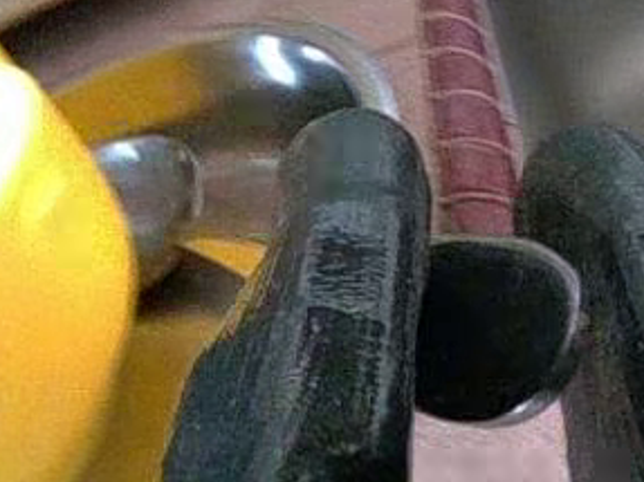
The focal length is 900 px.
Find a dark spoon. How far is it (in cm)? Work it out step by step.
Position in the image: (497, 330)
Edge pixels: (496, 425), (504, 237)
Size in pixels = sqrt((504 - 496)**2 + (425 - 237)**2) = 188 px
Actual size ~ 1.8 cm
Distance = focal length * actual size / size in pixels = 900 * 1.8 / 188 = 8.6 cm
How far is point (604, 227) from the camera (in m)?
0.08
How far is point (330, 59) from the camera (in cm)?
17.9
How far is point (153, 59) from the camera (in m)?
0.21
